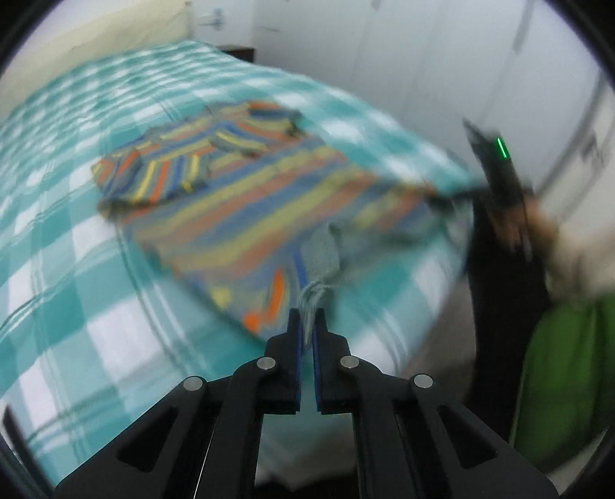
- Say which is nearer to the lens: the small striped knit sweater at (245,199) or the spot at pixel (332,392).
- The spot at pixel (332,392).
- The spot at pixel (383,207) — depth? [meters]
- 0.322 m.
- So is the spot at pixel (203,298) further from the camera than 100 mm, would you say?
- Yes.
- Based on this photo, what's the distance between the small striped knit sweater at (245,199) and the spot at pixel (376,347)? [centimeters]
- 22.9 cm.
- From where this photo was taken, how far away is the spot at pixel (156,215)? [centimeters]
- 24.9 cm.
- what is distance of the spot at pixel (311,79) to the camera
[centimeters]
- 61.3 cm.
